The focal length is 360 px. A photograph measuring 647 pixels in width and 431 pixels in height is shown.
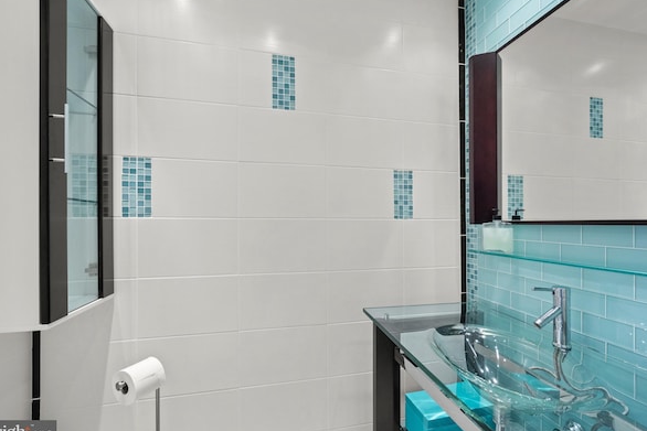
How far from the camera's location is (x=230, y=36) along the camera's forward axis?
1550mm

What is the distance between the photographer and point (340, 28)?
1.68 m

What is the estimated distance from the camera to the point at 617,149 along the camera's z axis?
107 cm

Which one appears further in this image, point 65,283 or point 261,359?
point 261,359

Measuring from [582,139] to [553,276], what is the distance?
51cm

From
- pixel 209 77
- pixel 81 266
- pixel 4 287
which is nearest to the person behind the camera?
pixel 4 287

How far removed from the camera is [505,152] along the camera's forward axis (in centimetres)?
154

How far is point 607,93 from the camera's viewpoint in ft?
3.65

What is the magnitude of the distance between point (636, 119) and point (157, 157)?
165cm

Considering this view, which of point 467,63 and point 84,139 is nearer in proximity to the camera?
point 84,139

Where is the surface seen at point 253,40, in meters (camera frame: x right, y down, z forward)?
(-0.31, -0.77, 1.58)

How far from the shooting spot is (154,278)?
1484 mm

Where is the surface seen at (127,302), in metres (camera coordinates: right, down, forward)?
(-0.78, 0.35, 1.46)

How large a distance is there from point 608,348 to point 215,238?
145cm

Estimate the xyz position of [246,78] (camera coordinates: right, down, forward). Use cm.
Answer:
(-33, -60, 157)

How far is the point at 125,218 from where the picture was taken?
1.45 meters

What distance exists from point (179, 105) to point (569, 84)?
4.86ft

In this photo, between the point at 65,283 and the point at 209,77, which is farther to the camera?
the point at 209,77

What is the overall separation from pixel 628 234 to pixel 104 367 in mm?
1882

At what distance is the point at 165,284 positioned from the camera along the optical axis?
4.90 feet

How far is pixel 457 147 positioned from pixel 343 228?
73 cm

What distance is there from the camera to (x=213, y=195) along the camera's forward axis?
154 cm

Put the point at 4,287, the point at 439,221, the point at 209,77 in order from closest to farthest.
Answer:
the point at 4,287 < the point at 209,77 < the point at 439,221
